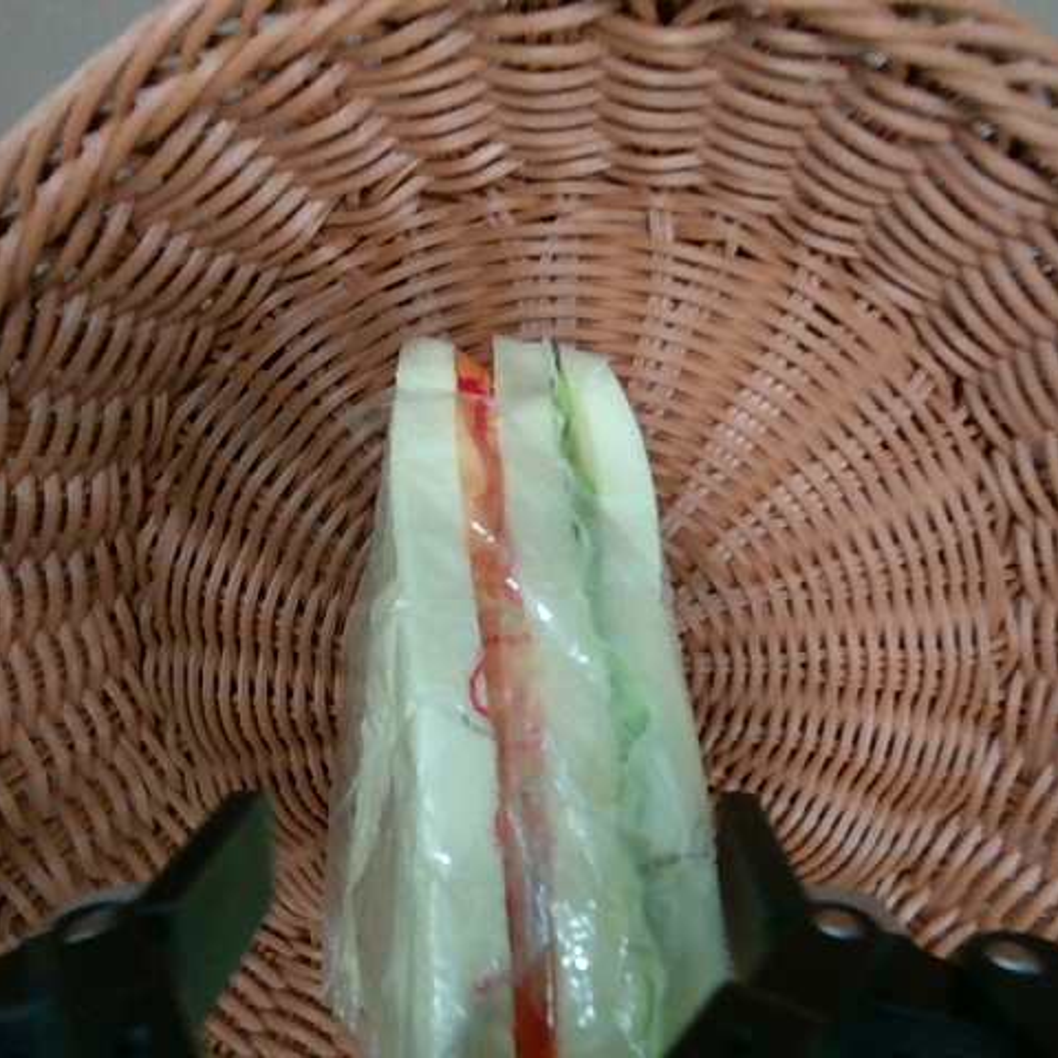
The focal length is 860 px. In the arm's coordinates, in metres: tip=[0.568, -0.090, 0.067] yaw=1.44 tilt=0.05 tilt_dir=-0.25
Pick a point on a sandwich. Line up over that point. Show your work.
Sandwich: at (516, 752)
Where the gripper would land: (500, 814)
Error right in the image ~ 0.006 m
Error up in the image ~ 0.028 m
Image right, in the arm's axes = (cos(yaw), sin(yaw)) = (cos(1.44), sin(1.44)) = (0.130, 0.991)
Image up, in the arm's axes = (-sin(yaw), cos(yaw)) = (-0.991, 0.130)
Move = error right * image right + error up * image up = 0.006 * (0.130, 0.991) + 0.028 * (-0.991, 0.130) = (-0.027, 0.010) m
Goal = tip + move = (0.568, -0.090) + (-0.027, 0.010) = (0.541, -0.080) m
Distance to move = sqrt((-0.027)**2 + 0.010**2) = 0.029 m
Already lined up (within 0.02 m)? 0.029 >= 0.02, so no
